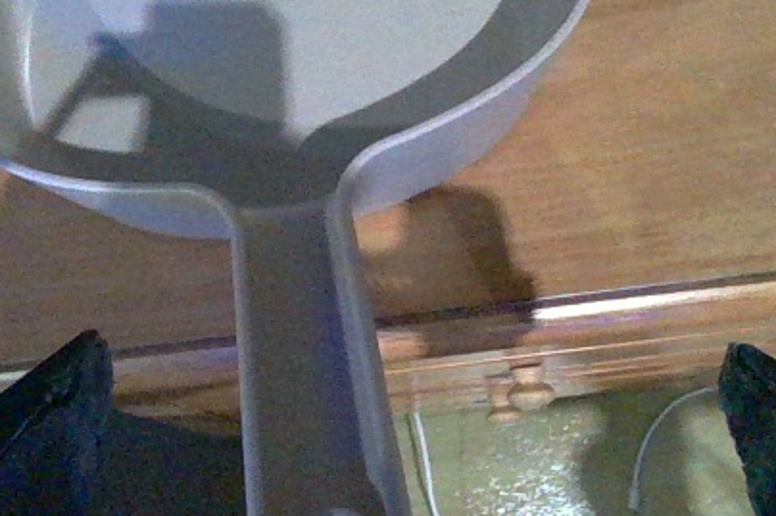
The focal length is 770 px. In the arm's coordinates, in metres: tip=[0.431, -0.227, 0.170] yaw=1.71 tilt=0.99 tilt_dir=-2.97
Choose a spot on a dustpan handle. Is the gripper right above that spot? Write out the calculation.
Dustpan handle: pixel (312, 463)
Going straight down, the gripper lands at: (400, 438)
Gap right in the image ≈ -0.018 m
Gap up in the image ≈ -0.003 m
Image right, in the arm's axes = (cos(yaw), sin(yaw)) = (cos(1.71), sin(1.71)) = (-0.139, 0.990)
Image up, in the arm's axes = (-sin(yaw), cos(yaw)) = (-0.990, -0.139)
Move = gap right · image right + gap up · image up = -0.018 · (-0.139, 0.990) + (-0.003) · (-0.990, -0.139) = (0.005, -0.017) m
Goal = tip + move = (0.431, -0.227) + (0.005, -0.017) = (0.436, -0.244) m
Length of the move = √(0.005² + (-0.017)²) = 0.018 m
Lined up (within 0.02 m)? 0.018 < 0.02, so yes
